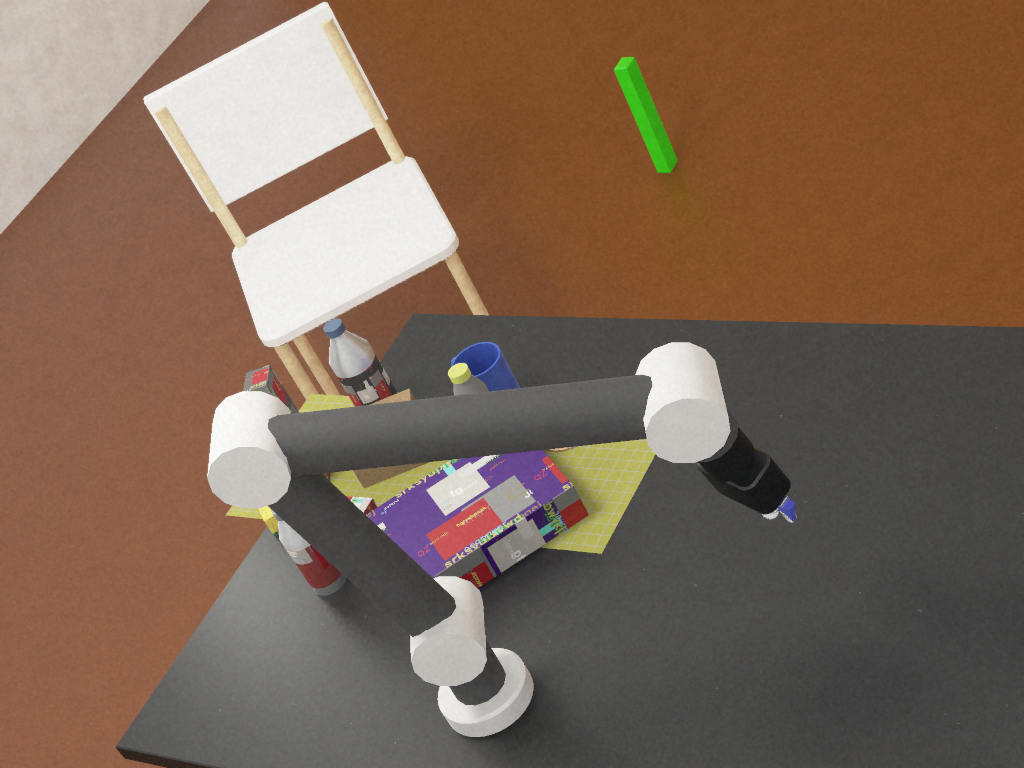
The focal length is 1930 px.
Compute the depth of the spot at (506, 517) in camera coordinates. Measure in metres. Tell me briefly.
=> The scene depth at the spot at (506, 517) is 2.58 metres.
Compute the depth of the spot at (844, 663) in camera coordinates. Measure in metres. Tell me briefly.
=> The scene depth at the spot at (844, 663) is 2.24 metres.
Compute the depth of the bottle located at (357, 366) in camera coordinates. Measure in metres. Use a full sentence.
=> The scene depth at the bottle located at (357, 366) is 2.85 metres.
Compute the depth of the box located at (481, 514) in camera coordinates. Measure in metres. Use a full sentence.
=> The scene depth at the box located at (481, 514) is 2.60 metres.
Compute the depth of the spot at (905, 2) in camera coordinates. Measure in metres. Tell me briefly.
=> The scene depth at the spot at (905, 2) is 4.67 metres.
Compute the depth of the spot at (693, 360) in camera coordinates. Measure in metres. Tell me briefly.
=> The scene depth at the spot at (693, 360) is 2.07 metres.
